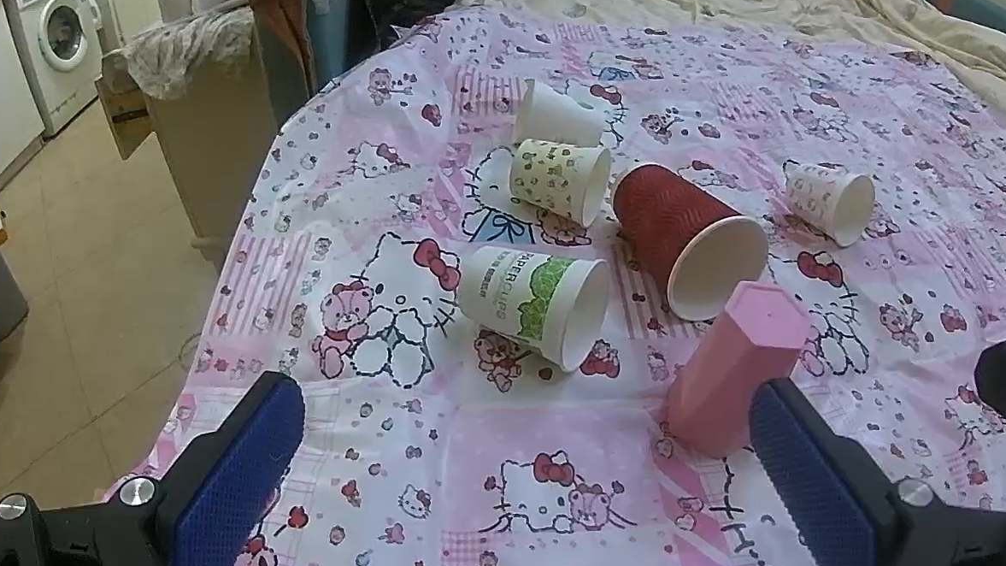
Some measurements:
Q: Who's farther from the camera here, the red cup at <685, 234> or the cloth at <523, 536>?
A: The red cup is the farther one.
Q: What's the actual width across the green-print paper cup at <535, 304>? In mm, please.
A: Something like 58 mm.
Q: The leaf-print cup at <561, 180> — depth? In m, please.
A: The camera is 0.418 m from the leaf-print cup at <561, 180>.
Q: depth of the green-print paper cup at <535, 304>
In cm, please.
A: 30.4 cm or so.
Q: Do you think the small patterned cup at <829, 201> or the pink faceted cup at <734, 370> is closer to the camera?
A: The pink faceted cup is closer to the camera.
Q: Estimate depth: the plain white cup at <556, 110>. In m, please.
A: The camera is 0.502 m from the plain white cup at <556, 110>.
